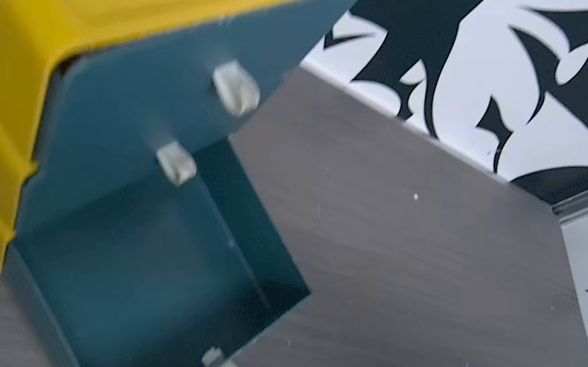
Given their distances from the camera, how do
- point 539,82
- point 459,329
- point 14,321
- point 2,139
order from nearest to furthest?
point 2,139, point 14,321, point 459,329, point 539,82

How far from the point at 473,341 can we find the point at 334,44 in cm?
40.0

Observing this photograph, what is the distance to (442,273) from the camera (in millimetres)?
594

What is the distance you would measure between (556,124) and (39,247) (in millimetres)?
744

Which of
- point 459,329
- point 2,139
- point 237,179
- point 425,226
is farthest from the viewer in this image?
point 425,226

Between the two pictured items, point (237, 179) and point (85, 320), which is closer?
point (85, 320)

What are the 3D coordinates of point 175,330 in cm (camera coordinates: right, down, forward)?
(-9.5, 11.1, 34.1)

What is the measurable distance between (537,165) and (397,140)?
0.321 meters

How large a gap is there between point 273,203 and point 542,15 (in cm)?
40.0

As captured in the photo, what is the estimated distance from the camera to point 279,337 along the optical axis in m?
0.401

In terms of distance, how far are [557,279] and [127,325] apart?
0.731 m

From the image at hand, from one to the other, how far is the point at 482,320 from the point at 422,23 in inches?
14.39

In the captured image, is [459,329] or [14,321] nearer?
[14,321]

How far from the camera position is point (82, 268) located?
317 mm

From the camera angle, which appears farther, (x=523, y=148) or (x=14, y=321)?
(x=523, y=148)

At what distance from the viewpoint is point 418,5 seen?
0.584 meters

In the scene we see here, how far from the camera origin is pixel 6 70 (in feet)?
0.509

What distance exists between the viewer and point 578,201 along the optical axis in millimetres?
891

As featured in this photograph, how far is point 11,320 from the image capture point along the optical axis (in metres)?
0.279

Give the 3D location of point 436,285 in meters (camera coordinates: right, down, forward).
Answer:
(0.179, 0.126, 0.576)

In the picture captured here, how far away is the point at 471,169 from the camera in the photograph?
75.2 centimetres

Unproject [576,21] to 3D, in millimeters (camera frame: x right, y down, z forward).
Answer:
(340, -176, 611)

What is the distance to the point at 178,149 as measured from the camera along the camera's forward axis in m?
0.279
